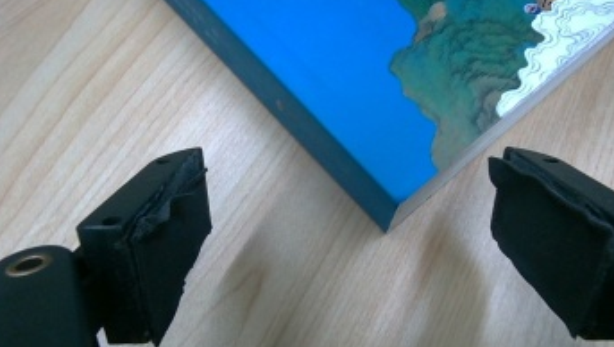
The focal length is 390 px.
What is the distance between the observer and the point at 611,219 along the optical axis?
64mm

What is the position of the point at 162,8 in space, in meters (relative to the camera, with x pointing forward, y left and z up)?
(0.158, 0.057, 0.066)

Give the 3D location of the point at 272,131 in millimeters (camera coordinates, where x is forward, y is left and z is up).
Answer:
(131, 11, 14)

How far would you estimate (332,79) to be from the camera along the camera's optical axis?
0.105 metres

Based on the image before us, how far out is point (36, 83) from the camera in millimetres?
145

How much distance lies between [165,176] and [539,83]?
9.5 cm

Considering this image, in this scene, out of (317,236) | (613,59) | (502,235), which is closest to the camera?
(502,235)

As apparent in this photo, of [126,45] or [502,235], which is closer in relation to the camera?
[502,235]

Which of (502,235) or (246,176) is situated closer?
(502,235)

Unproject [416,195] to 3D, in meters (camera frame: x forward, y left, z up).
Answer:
(0.097, -0.028, -0.006)

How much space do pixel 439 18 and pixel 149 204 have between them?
3.61 inches

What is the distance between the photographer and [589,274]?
0.220 feet

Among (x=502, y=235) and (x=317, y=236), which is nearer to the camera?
(x=502, y=235)

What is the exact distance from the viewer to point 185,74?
0.143 m

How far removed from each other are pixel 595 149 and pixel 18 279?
153mm

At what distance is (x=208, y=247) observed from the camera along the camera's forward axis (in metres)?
0.115

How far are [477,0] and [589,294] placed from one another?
0.085 meters

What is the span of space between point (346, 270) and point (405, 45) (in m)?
0.065

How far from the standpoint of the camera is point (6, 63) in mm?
149

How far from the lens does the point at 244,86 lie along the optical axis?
0.139 m

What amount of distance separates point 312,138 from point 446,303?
0.059 m

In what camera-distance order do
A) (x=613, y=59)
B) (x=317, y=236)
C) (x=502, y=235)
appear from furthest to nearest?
(x=613, y=59), (x=317, y=236), (x=502, y=235)

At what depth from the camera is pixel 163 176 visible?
8.3 cm
